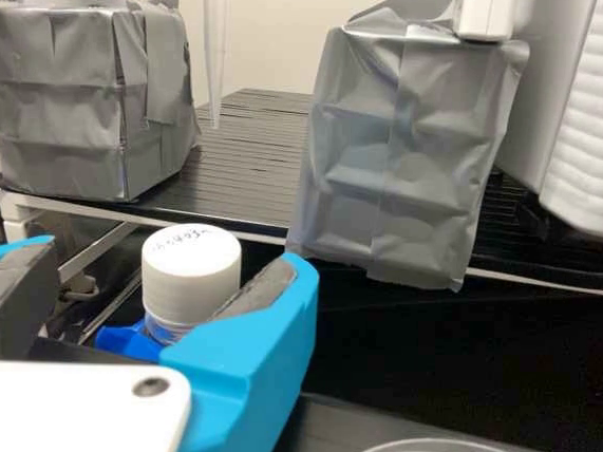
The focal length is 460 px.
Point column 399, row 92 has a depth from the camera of 205 millimeters.
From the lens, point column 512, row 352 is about 448 millimeters away.
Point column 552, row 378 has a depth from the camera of 425 millimeters.
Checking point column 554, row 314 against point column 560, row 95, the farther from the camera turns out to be point column 554, row 314.
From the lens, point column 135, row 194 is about 297 millimeters away.
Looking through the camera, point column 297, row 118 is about 570 millimeters away.
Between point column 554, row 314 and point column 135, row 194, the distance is 433 millimeters.
